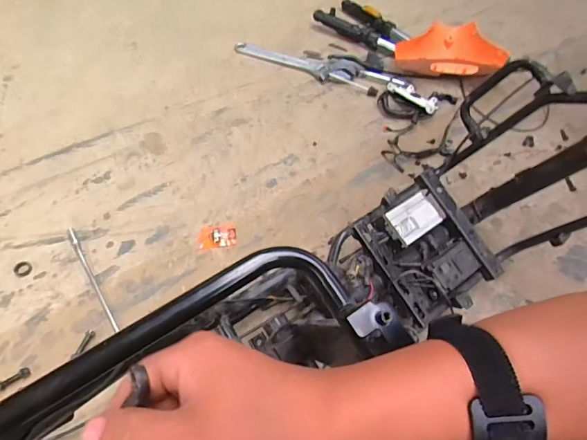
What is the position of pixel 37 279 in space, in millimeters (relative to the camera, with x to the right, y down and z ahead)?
(-488, 113, 763)

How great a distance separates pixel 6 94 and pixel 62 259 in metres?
0.565

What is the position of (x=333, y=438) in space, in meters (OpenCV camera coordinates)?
(0.019, 0.104, 0.190)

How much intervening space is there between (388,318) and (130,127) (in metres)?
0.892

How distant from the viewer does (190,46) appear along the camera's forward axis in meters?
1.186

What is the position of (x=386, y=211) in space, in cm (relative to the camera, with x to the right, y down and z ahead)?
(17.0, -1.6, 73.0)

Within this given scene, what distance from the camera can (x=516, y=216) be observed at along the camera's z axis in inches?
35.51

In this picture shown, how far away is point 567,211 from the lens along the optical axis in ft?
2.996

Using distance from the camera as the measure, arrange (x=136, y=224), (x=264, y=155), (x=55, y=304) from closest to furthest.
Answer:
(x=55, y=304), (x=136, y=224), (x=264, y=155)

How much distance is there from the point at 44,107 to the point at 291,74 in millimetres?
643

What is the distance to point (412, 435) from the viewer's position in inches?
7.57

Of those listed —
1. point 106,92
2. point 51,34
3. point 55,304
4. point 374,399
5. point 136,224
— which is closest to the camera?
point 374,399

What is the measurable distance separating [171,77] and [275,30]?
1.179 ft

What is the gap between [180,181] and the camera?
0.898m

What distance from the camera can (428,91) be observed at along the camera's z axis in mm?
1125

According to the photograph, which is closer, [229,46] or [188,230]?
[188,230]

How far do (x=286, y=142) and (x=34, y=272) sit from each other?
60.0cm

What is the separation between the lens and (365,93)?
3.478 feet

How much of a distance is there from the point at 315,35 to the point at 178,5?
0.498 metres

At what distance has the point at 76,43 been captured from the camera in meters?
1.153

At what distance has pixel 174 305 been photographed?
0.270 metres

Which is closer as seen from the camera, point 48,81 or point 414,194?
point 414,194
